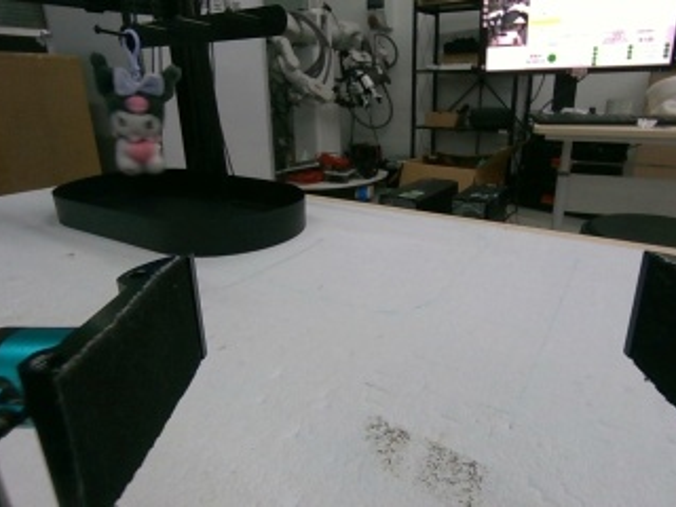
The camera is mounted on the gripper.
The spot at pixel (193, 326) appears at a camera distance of 8.8cm.
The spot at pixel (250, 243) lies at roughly 38.1cm from the camera.
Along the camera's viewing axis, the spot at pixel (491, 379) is 21.2cm out.
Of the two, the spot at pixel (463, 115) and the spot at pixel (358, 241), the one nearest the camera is the spot at pixel (358, 241).
